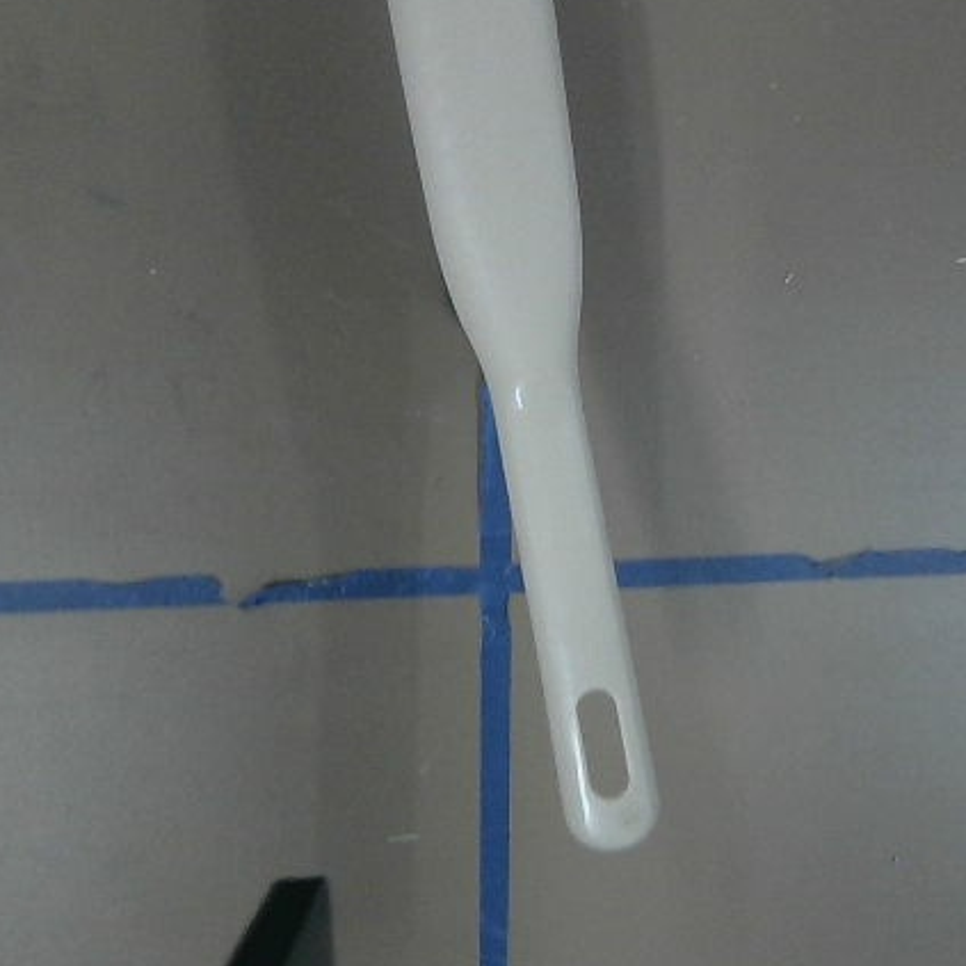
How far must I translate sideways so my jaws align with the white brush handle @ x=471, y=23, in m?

0.04 m to the left.

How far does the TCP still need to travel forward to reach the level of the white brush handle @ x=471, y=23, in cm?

10 cm.

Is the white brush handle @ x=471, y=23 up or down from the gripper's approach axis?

Up.

